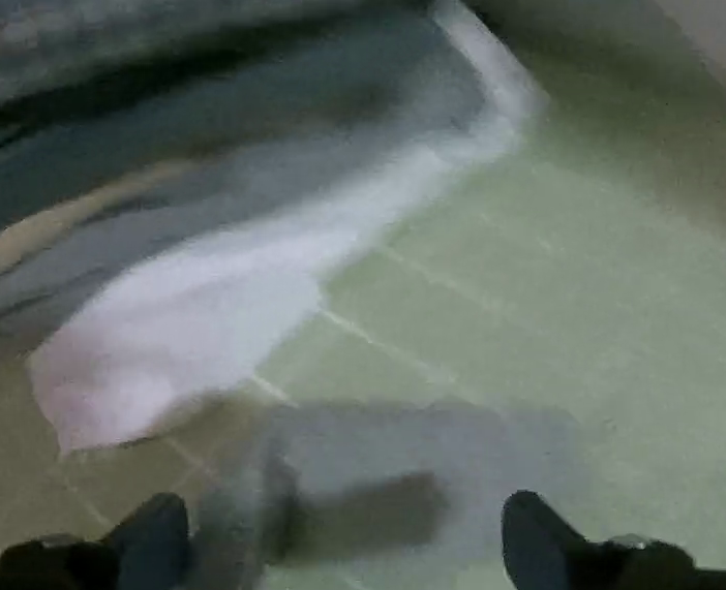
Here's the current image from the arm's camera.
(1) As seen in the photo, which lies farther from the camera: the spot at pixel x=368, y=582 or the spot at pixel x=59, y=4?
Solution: the spot at pixel x=368, y=582
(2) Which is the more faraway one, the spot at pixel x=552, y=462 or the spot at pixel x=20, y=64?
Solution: the spot at pixel x=552, y=462
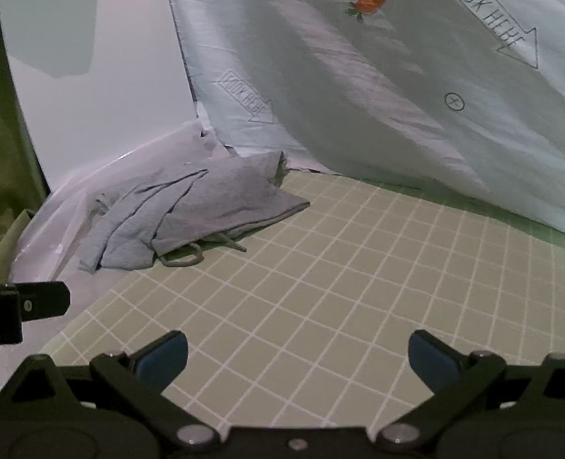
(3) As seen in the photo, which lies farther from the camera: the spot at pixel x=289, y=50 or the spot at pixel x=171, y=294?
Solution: the spot at pixel x=289, y=50
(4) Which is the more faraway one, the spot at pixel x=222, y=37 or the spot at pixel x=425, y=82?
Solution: the spot at pixel x=222, y=37
